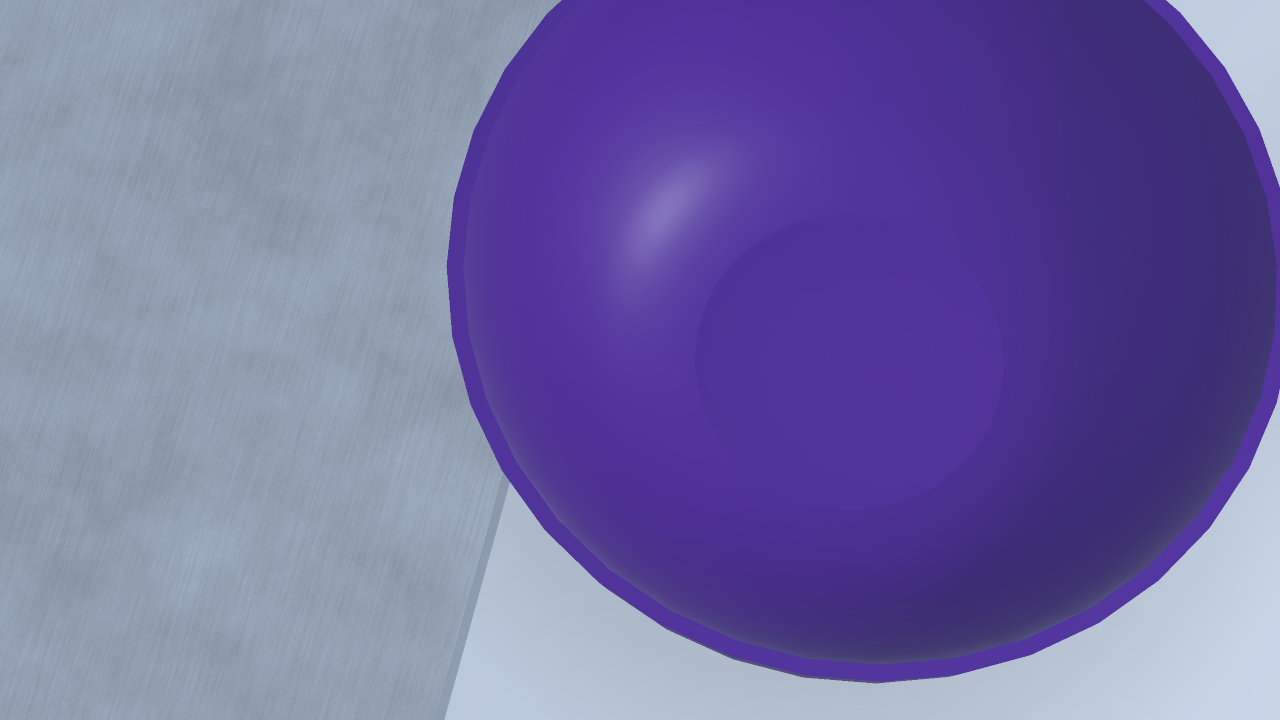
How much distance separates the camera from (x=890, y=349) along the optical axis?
663 millimetres

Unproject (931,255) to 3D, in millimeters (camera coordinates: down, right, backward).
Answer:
(-21, 58, -669)

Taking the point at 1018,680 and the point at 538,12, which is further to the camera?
the point at 538,12

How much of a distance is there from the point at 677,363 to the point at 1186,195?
0.103 m

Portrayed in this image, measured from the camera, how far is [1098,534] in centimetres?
62.9

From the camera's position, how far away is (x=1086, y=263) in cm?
65.9

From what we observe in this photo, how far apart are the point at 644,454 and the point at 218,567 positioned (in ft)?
3.077

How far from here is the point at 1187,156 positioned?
635 millimetres

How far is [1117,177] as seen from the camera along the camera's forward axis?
652mm

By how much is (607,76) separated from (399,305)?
96.4 cm

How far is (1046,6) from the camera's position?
0.643m

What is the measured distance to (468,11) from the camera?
164.7 centimetres

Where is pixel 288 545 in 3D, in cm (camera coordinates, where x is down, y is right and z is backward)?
(8.6, -16.3, -156.7)

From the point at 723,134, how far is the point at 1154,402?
100mm

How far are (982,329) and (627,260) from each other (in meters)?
0.071

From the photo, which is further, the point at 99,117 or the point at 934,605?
the point at 99,117

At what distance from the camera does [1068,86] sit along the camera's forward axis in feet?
2.137

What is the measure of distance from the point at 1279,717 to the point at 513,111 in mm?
186

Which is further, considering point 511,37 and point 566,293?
point 511,37

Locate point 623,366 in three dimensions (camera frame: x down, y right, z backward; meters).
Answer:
(0.001, -0.003, -0.656)

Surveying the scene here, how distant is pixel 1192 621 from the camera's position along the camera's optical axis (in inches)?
25.64
